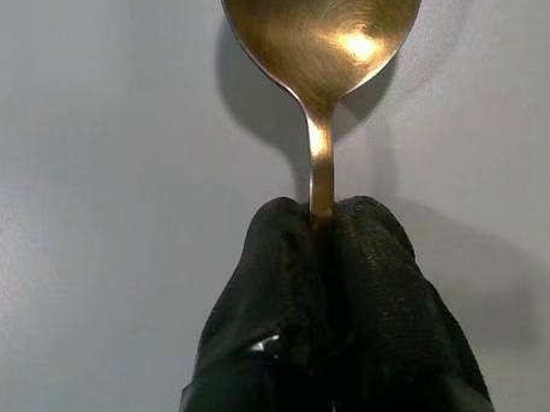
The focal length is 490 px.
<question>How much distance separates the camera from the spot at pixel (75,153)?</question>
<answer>I'd estimate 11.8 centimetres.</answer>
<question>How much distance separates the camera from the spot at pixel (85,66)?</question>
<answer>I'd estimate 11.8 centimetres.</answer>
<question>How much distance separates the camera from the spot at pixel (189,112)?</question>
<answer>I'd estimate 11.6 centimetres.</answer>
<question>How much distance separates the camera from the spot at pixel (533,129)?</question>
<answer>I'd estimate 11.1 centimetres.</answer>
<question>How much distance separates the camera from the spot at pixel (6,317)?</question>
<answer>I'd estimate 11.9 centimetres.</answer>
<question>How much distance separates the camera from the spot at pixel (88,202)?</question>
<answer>I'd estimate 11.8 centimetres.</answer>
